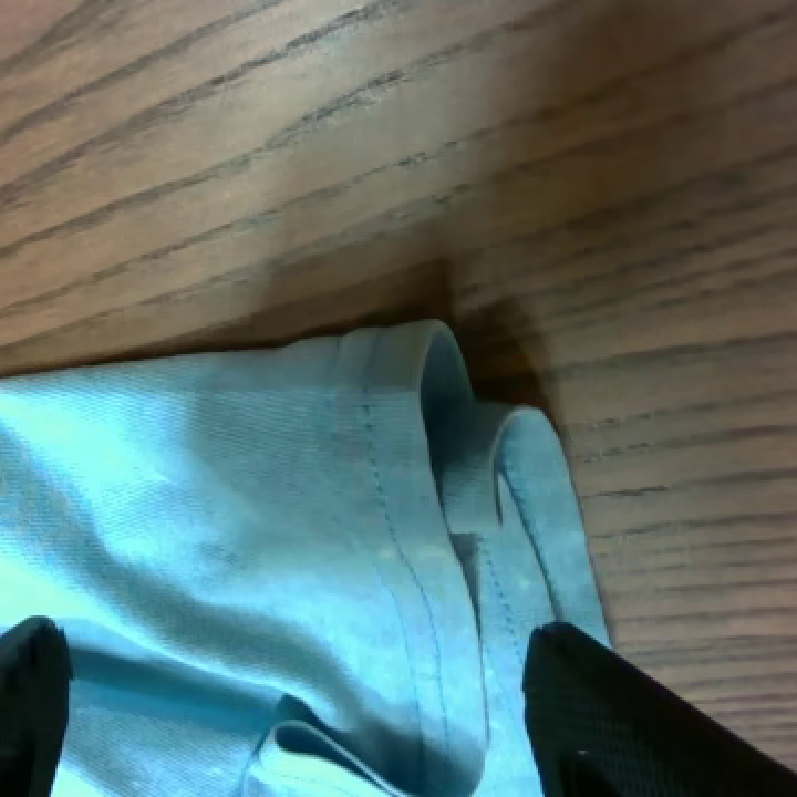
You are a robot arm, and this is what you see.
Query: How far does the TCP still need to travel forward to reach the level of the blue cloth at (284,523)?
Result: It's 3.8 cm.
